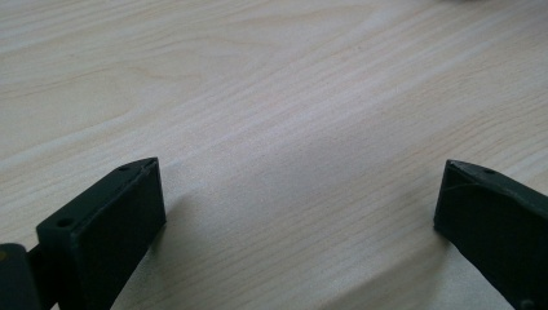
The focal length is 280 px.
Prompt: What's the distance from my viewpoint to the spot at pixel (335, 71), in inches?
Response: 5.1 inches.

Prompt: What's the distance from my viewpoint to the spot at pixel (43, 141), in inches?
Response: 4.5 inches.

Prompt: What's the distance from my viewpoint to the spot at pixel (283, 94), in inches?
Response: 4.9 inches.

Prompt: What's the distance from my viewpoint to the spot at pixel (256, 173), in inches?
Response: 4.2 inches.

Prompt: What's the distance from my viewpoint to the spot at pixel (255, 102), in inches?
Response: 4.8 inches.

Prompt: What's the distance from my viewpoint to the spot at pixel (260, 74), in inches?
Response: 5.1 inches.

